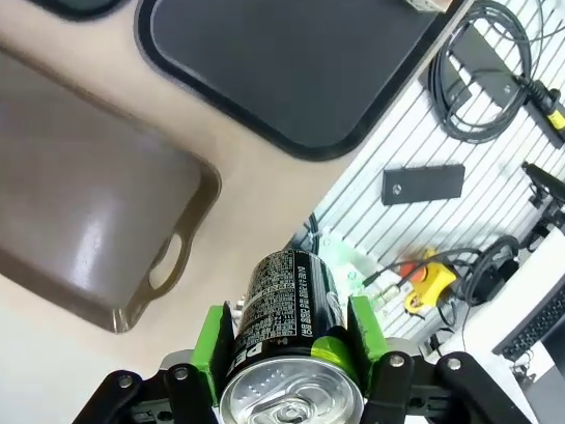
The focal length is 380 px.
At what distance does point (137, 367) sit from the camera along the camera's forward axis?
0.545 metres

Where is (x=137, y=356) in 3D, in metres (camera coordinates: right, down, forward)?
(-0.226, 0.227, 0.530)

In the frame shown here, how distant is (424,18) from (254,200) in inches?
10.82

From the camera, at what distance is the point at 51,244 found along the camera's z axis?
0.412 metres

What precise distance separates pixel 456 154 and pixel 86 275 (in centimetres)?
60.4

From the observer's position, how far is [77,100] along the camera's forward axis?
0.335m

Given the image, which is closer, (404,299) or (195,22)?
(195,22)

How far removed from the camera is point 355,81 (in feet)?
1.205

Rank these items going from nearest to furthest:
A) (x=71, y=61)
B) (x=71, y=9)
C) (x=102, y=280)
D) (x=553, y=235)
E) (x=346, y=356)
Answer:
(x=346, y=356)
(x=71, y=9)
(x=71, y=61)
(x=102, y=280)
(x=553, y=235)

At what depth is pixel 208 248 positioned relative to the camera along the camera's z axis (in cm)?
44.0

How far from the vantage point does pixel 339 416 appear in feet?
0.376

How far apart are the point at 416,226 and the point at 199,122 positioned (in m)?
0.448

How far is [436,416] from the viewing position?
0.102m

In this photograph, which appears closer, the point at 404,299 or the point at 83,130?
the point at 83,130

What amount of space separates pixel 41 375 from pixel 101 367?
0.148 meters

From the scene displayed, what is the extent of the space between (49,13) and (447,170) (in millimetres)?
613

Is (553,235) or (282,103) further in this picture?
(553,235)

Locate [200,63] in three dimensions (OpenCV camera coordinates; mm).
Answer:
(-79, -144, 339)

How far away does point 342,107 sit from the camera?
38.0 cm

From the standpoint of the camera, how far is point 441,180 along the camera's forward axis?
601 millimetres

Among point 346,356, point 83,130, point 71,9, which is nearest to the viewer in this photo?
point 346,356

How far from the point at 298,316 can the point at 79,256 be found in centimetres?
39.1

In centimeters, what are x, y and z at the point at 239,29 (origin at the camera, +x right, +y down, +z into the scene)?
(-4.0, -17.4, 32.8)
